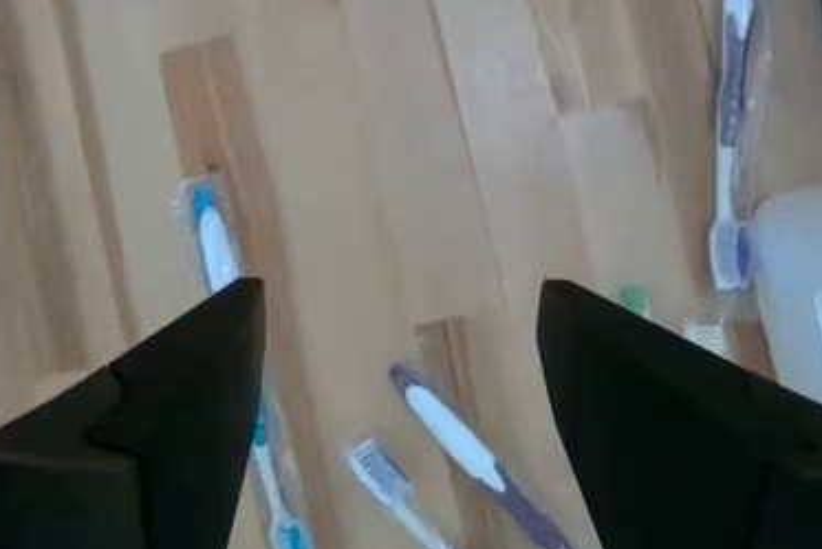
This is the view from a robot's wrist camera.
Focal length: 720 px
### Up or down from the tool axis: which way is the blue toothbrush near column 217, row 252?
down

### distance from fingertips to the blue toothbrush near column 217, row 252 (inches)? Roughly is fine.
9 in

